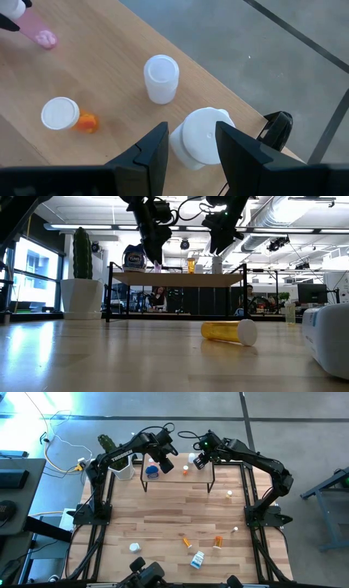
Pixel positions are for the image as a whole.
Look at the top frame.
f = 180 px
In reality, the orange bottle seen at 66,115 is 0.9 inches wide.
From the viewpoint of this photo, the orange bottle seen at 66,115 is 5.4 inches away.
